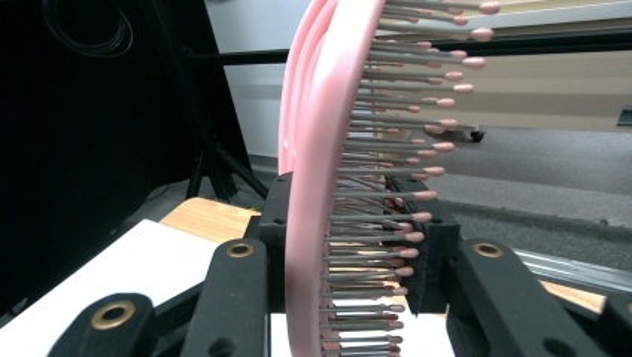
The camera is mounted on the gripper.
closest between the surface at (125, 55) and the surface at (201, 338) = surface at (201, 338)
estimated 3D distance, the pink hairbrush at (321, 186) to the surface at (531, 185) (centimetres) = 168
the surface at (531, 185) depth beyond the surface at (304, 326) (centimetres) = 136
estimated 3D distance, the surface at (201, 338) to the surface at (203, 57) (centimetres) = 135
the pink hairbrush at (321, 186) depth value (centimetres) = 6
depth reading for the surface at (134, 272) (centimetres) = 45
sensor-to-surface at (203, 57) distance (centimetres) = 124
